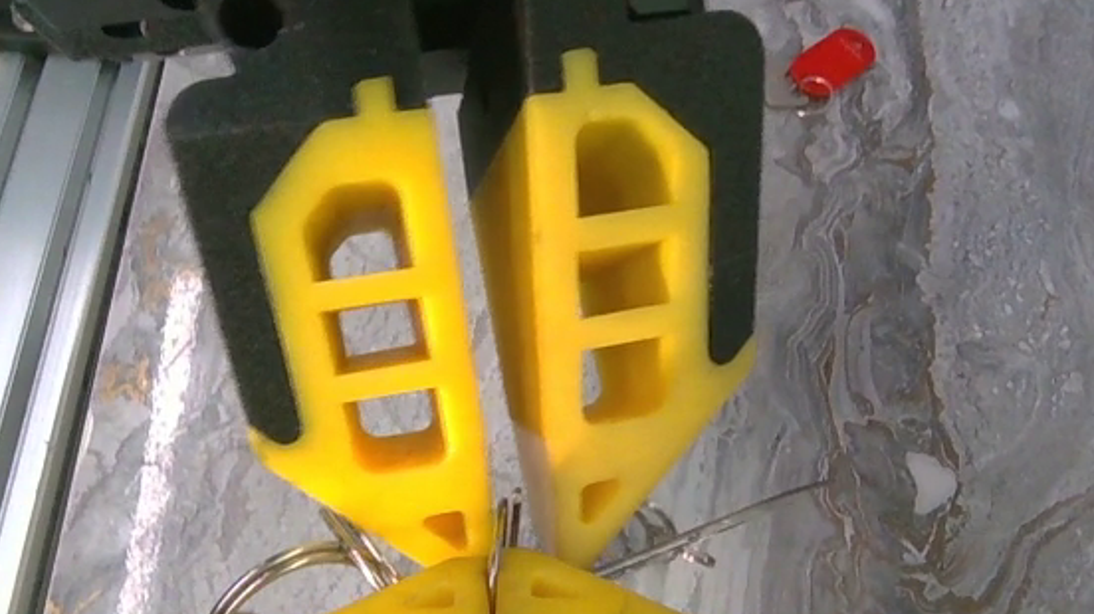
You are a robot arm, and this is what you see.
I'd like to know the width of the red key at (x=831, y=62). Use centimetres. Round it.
2

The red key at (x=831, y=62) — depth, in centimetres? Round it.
33

